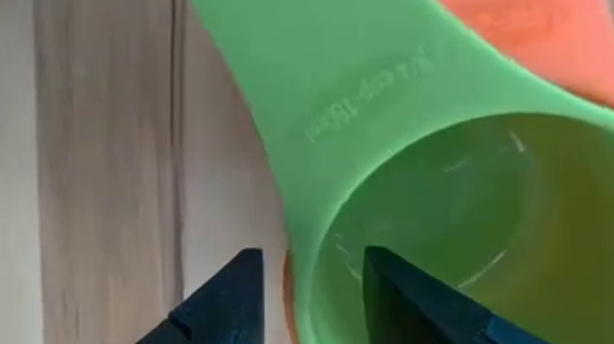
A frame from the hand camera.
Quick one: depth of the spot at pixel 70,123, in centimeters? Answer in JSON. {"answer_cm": 14.7}
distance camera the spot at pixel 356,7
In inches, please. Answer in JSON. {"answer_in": 3.5}
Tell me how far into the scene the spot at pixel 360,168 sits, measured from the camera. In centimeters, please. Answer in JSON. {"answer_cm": 9.3}
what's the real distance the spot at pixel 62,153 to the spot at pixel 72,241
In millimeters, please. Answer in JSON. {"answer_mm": 28}
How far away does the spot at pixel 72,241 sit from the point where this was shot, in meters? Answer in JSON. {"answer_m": 0.159}
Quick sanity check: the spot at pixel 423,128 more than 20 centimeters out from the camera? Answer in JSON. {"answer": false}
